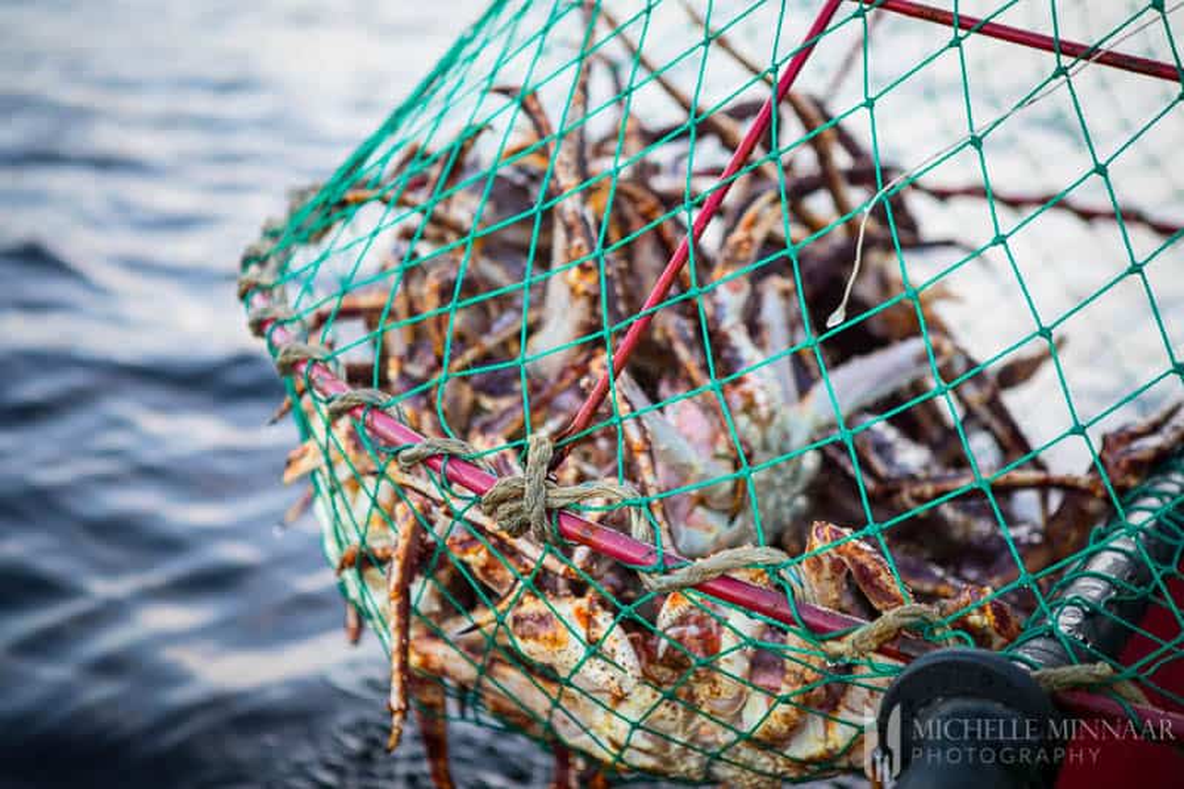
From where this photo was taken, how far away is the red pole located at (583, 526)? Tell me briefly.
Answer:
About 1.11 metres.
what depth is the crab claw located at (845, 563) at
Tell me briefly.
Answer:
1.20 metres from the camera.
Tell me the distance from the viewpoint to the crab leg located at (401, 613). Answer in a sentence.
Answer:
It's about 1.30 metres away.
